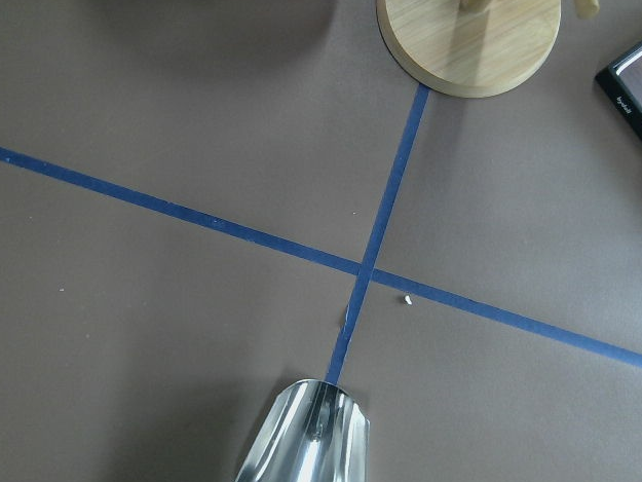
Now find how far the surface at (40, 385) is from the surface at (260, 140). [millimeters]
Around 246 millimeters, point to point.
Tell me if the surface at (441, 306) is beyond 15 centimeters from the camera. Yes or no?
Yes.
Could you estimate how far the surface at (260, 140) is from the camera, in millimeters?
Its depth is about 372 millimeters.
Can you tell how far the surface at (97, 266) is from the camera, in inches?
Estimated at 14.1 inches.
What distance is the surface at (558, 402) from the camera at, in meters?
I'd say 0.369 meters.
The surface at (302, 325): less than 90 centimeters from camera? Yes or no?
Yes.
